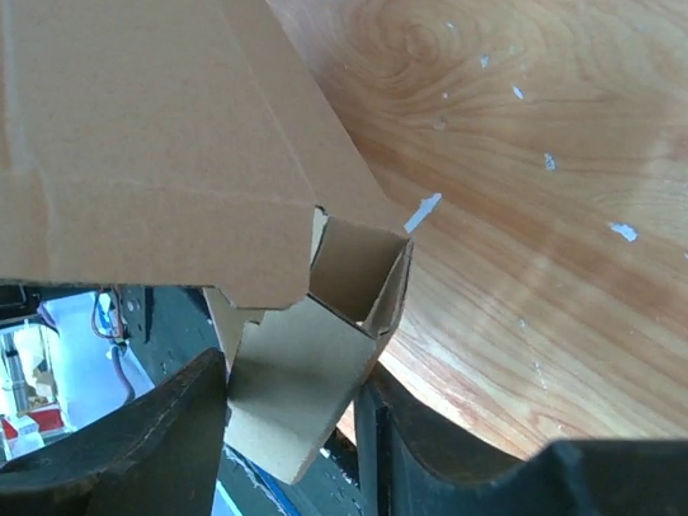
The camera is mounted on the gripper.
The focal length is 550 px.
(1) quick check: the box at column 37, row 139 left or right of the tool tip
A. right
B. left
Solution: B.
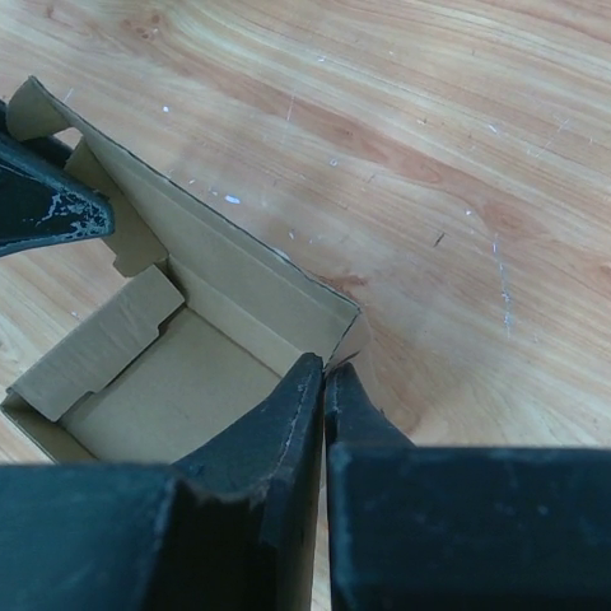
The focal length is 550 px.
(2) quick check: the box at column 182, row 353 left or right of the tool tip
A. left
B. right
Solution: A.
